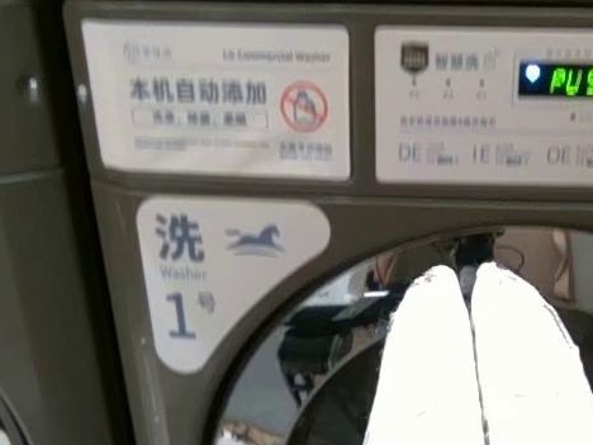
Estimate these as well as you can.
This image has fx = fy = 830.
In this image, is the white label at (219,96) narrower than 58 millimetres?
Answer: No
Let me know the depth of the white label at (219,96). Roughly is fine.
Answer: 575 millimetres
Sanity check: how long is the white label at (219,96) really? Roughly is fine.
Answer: 186 millimetres
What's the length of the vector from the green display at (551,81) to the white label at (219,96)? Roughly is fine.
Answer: 227 millimetres
